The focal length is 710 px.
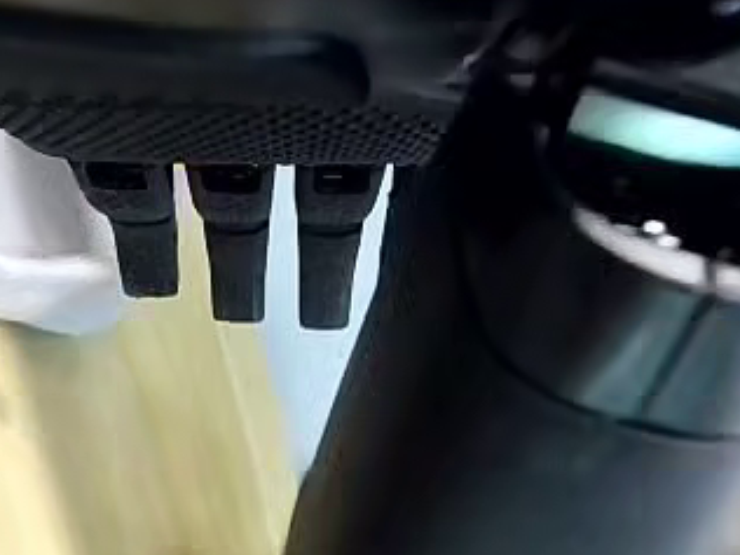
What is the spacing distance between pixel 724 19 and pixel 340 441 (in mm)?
48

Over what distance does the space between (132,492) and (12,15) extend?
0.919ft

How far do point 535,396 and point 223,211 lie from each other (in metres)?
0.093

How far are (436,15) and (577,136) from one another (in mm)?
13

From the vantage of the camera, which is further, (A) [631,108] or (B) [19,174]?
(B) [19,174]

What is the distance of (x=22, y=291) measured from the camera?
0.190m

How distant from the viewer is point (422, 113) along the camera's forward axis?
0.068 metres

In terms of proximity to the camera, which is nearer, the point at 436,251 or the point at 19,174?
the point at 436,251

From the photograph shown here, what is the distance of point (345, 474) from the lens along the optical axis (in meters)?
0.069

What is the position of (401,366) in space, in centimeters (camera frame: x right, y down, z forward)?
(0.3, 0.8, 6.2)

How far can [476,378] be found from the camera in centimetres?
5.7

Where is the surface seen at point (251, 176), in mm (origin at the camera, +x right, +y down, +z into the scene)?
(-21, -18, 125)

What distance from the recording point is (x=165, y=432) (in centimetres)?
34.4

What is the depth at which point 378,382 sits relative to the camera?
6.5 centimetres

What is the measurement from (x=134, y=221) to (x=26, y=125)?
64 millimetres

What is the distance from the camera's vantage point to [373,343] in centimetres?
6.5

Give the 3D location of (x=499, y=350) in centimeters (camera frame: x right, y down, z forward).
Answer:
(1.0, 0.6, 5.5)

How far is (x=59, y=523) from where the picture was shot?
8.83 inches

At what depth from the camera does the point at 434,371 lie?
5.9cm

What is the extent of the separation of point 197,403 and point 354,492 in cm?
32.5
